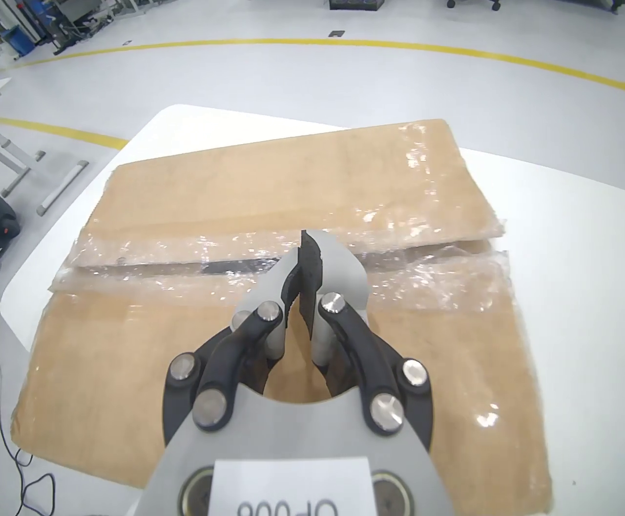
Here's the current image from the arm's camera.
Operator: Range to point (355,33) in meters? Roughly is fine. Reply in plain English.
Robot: 1.79 metres.
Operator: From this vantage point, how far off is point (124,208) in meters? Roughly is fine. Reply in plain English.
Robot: Depth: 0.20 metres.
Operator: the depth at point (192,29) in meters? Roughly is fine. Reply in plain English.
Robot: Roughly 2.41 metres.
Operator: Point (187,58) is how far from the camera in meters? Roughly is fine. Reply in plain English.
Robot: Approximately 2.08 metres.
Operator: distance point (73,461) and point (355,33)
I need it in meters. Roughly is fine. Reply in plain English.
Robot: About 2.57 metres, straight-line.
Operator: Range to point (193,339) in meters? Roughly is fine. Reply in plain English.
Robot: Around 0.13 metres.
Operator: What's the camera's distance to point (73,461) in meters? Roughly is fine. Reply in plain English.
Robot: 0.12 metres from the camera.
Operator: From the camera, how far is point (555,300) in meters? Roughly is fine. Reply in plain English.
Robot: Somewhere near 0.25 metres.
